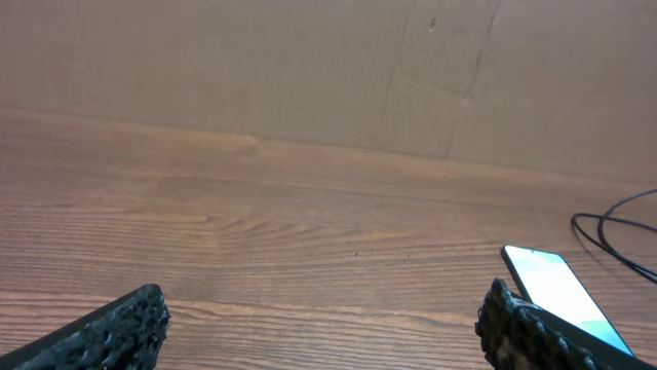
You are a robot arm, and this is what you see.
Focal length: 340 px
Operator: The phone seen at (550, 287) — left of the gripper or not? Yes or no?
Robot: No
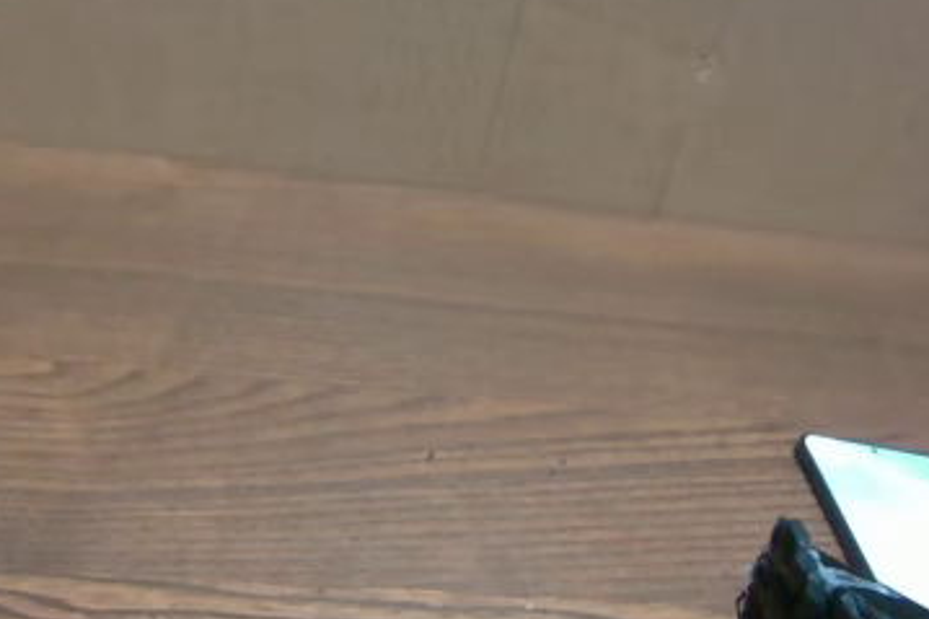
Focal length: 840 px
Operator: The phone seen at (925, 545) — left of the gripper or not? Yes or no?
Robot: No
